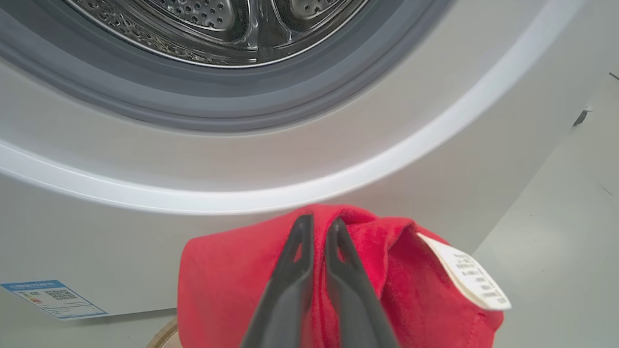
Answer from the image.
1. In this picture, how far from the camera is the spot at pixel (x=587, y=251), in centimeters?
47.1 cm.
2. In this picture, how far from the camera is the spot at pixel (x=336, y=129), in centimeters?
22.7 cm.
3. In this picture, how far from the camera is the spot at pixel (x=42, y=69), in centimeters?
17.2 cm.
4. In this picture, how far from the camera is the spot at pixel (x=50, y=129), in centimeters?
20.1 cm.
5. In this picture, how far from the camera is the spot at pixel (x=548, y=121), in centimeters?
22.0 cm.
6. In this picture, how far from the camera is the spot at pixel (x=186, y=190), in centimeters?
25.1 cm.
